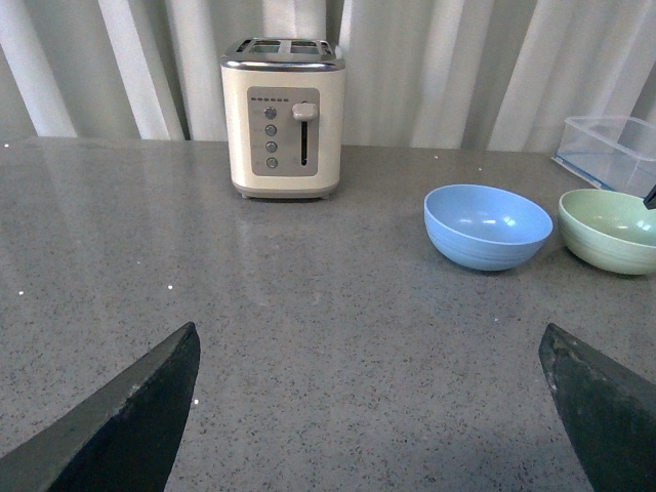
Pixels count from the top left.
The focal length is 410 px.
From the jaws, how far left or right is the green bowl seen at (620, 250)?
right: 0.29 m

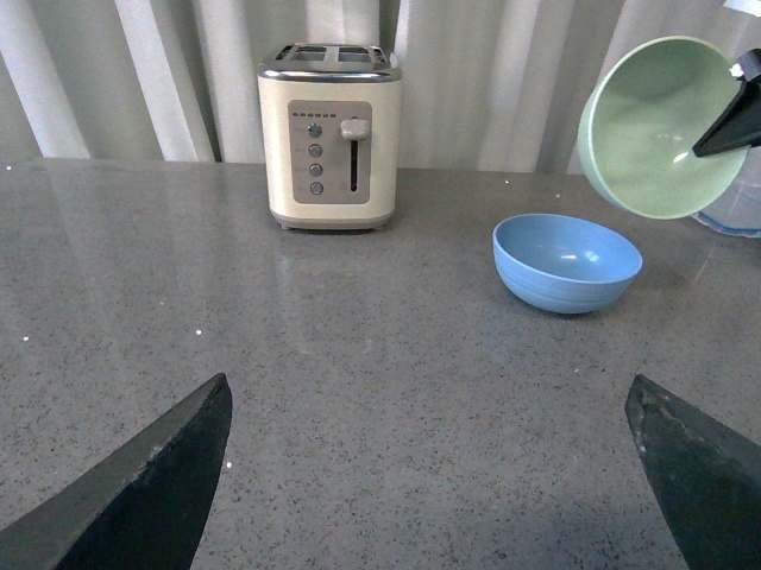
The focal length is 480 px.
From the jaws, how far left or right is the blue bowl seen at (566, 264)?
right: 0.18 m

